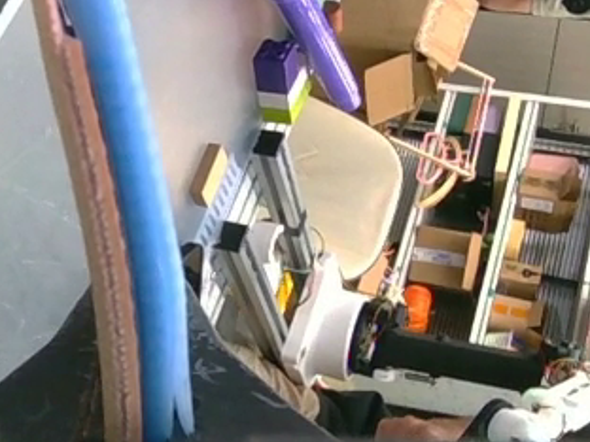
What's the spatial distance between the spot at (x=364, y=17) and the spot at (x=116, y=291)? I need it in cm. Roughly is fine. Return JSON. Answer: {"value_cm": 332}
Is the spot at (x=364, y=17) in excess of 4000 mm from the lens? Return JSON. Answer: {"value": false}
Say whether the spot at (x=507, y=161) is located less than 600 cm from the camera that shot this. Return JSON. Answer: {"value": true}
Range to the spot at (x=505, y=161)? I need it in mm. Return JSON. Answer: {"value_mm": 4159}
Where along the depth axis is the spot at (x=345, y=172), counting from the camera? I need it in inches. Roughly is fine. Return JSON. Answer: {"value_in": 63}
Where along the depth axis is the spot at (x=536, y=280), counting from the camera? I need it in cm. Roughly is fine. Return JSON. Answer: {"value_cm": 403}
